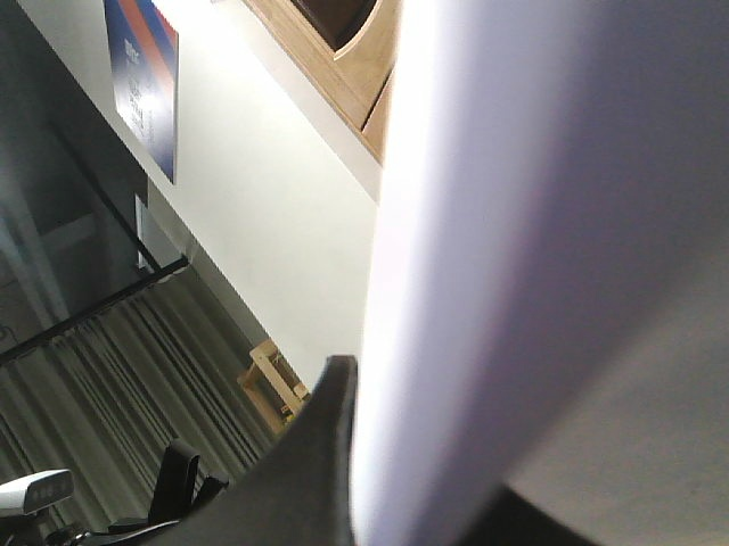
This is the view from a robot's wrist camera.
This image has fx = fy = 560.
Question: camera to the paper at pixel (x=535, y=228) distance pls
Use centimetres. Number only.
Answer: 8.8

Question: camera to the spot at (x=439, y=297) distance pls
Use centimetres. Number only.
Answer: 8.9

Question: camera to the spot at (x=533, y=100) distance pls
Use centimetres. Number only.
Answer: 7.6

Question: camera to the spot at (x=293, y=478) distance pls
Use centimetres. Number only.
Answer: 7.6

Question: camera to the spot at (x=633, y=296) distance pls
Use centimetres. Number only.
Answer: 15.3

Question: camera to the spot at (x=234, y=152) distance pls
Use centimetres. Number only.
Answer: 126.0

